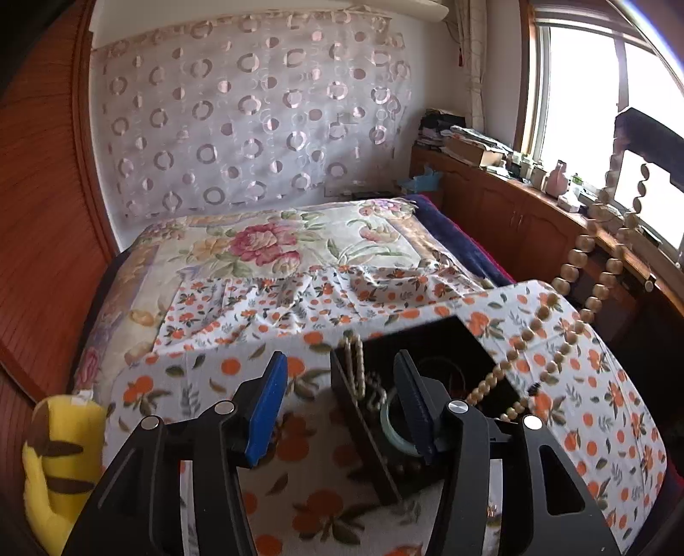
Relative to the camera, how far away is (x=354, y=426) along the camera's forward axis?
18.1 centimetres

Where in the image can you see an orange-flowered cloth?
(599, 406)

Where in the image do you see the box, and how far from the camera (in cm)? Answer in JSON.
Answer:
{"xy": [474, 350], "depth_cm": 21.4}

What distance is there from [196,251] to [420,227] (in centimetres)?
95.1

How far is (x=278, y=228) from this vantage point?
1.05 meters

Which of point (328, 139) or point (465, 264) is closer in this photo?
point (465, 264)

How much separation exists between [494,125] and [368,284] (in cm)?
181.2

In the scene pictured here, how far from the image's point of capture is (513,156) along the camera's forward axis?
4.427ft

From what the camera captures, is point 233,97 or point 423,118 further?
point 423,118

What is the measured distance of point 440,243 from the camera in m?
1.05

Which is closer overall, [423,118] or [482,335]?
[482,335]

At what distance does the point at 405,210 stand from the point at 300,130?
1.01 m

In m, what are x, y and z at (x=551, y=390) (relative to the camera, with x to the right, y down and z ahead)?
(0.249, 0.117, 0.221)

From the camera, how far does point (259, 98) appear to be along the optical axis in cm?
135.1

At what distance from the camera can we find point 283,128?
60.87 inches

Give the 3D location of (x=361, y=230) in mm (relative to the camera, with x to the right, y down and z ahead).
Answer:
(79, -251, 1065)

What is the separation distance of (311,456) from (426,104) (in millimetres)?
2360

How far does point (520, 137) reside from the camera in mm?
1312

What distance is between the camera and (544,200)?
102.7cm

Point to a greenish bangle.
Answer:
(396, 428)
